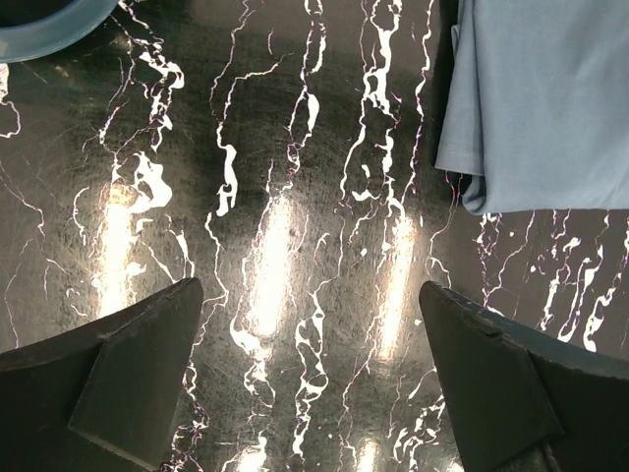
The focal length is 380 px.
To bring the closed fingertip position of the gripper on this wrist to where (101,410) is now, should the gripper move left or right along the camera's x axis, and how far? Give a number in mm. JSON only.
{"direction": "left", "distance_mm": 44}

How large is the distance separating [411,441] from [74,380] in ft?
1.266

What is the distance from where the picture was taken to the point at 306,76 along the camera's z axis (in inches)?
11.27

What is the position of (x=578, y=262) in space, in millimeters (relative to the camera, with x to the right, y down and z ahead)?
(278, 24, 402)

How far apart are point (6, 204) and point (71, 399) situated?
241 mm

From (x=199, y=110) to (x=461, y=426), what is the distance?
24.9cm

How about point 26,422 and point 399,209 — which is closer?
point 26,422

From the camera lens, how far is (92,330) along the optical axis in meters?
0.091

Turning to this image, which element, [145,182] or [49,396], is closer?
[49,396]

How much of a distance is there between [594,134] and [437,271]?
18.0cm

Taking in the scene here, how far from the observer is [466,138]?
12.15 inches

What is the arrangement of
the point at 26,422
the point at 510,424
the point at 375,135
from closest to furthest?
the point at 26,422 → the point at 510,424 → the point at 375,135

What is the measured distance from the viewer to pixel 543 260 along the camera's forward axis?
38.8 centimetres

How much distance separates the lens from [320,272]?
1.051 ft

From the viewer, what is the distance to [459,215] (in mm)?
349

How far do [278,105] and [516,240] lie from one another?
0.855 feet

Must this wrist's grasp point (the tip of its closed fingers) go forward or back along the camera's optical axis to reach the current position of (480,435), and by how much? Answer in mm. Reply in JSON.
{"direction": "back", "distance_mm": 52}

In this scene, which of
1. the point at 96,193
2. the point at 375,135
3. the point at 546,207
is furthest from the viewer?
the point at 546,207

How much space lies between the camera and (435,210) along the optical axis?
340 mm

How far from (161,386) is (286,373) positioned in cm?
23.0

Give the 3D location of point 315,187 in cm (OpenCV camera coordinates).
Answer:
(0.0, -4.2, 30.5)

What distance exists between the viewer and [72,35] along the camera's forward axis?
0.582ft

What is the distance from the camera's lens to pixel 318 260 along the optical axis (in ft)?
1.041

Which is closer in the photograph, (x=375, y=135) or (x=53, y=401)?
(x=53, y=401)

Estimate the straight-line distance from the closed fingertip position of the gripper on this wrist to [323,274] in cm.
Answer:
17.2

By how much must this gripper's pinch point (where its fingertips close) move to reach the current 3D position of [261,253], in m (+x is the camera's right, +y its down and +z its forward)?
(-0.041, -0.009, 0.153)

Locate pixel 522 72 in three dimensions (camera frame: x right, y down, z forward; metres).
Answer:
(0.167, -0.135, 0.306)
